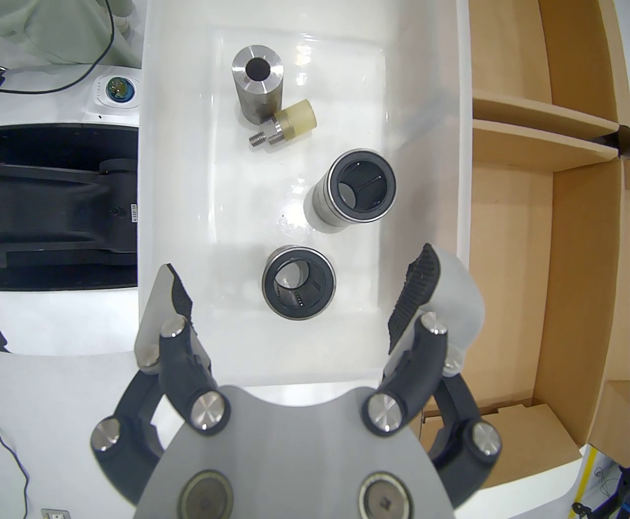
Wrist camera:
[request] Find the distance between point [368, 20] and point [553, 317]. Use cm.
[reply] ~37.7 cm
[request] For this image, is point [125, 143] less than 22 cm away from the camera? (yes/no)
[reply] No
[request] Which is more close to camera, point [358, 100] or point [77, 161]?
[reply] Point [358, 100]
